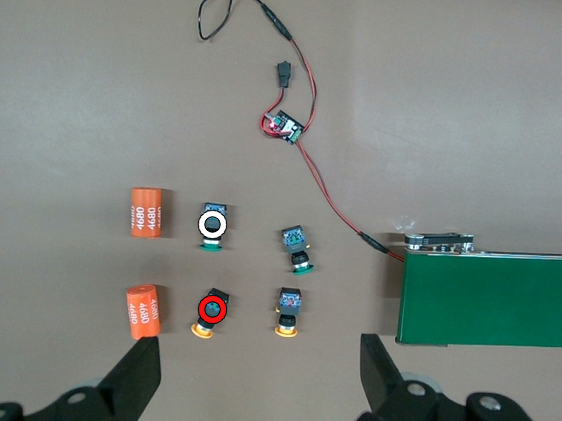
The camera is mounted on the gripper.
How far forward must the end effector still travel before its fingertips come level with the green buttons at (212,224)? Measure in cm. 39.0 cm
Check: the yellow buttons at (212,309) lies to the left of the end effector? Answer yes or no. yes
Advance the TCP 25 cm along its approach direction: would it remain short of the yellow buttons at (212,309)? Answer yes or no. yes
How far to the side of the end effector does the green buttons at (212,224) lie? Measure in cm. 10.6 cm to the left
